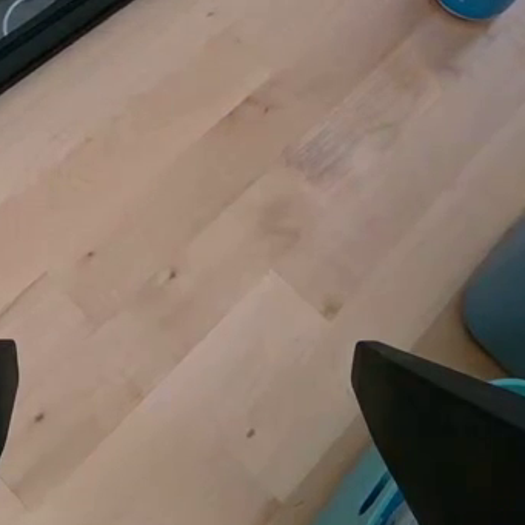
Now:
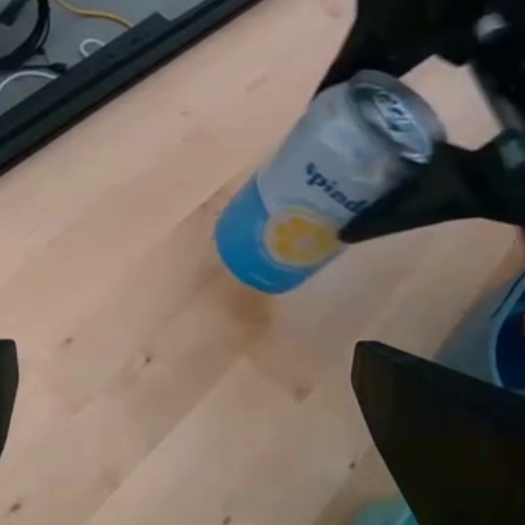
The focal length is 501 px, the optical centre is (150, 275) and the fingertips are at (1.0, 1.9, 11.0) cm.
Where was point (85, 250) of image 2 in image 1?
[107, 162]
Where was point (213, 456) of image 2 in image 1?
[238, 371]
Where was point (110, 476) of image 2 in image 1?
[134, 388]
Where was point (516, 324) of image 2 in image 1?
out of view
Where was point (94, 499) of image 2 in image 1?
[118, 411]
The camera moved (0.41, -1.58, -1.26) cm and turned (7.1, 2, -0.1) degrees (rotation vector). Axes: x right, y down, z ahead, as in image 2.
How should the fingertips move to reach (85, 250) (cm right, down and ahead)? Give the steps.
Match in image 1: (107, 162)
Lens distortion: small
Corrected for the turn = (107, 162) rotated by (-7.1, -2, 0.1) degrees = (90, 225)
Parallax in y = 225 - 250 = -25 px
Pixels from centre = 225 - 275 = -50 px
Depth = (focal length · move down - pixels from centre · move ahead) / parallax = (501 · (-1.58) - (-50) · (-1.26)) / (-25) = (-791.58 - 63) / (-25) = -854.58 / (-25) = 34.2 cm
Right of the camera = (x - centre x) · depth / focal length = (85 - 150) · 34.2 / 501 = -4.4 cm
Down from the camera = (y - centre y) · depth / focal length = (250 - 275) · 34.2 / 501 = -1.7 cm
Offset = (right, down, depth) - fingertips = (-4.4, -1.7, 34.2) - (1.0, 1.9, 11.0) = (-5.4, -3.6, 23.2) cm
Is that point where the fingertips would close? no
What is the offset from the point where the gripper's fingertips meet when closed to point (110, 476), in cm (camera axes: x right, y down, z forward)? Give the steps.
Match in image 1: (134, 388)
Lens distortion: small
Corrected for the turn = (134, 388) rotated by (-7.1, -2, 0.1) degrees = (115, 456)
Parallax in y = 456 - 476 = -20 px
Pixels from centre = 456 - 275 = 181 px
Depth = (focal length · move down - pixels from centre · move ahead) / parallax = (501 · (-1.58) - 181 · (-1.26)) / (-20) = (-791.58 - (-228.06)) / (-20) = -563.52 / (-20) = 28.2 cm
Right of the camera = (x - centre x) · depth / focal length = (110 - 150) · 28.2 / 501 = -2.3 cm
Down from the camera = (y - centre y) · depth / focal length = (476 - 275) · 28.2 / 501 = 11.3 cm
Offset = (right, down, depth) - fingertips = (-2.3, 11.3, 28.2) - (1.0, 1.9, 11.0) = (-3.3, 9.4, 17.2) cm
Is that point where the fingertips would close? no
